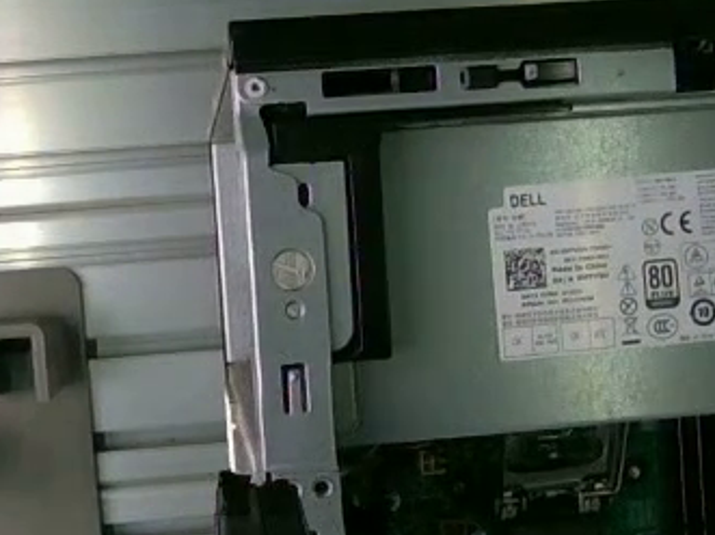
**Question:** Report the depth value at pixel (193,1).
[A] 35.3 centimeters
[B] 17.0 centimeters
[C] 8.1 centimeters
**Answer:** [A] 35.3 centimeters

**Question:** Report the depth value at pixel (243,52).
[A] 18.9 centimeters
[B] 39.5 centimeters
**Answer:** [A] 18.9 centimeters

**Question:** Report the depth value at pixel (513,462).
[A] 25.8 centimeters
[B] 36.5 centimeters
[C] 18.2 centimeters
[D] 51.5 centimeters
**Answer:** [B] 36.5 centimeters

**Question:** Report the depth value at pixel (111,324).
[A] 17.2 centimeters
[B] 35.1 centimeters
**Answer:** [B] 35.1 centimeters

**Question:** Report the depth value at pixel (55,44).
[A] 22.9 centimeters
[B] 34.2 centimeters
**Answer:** [B] 34.2 centimeters

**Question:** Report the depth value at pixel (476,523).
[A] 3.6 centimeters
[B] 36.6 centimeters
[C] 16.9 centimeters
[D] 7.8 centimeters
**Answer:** [B] 36.6 centimeters

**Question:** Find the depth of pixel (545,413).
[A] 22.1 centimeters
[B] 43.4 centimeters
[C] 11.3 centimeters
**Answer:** [A] 22.1 centimeters

